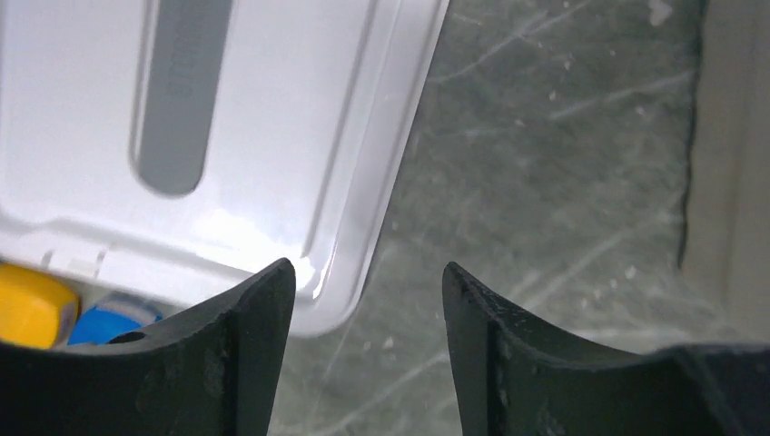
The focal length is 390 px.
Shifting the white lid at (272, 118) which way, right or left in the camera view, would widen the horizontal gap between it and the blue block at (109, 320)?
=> right
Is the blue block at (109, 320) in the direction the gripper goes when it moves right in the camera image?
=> no
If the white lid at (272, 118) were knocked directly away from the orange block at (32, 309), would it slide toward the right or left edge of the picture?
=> right
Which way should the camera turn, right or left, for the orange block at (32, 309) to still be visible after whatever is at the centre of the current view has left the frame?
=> left
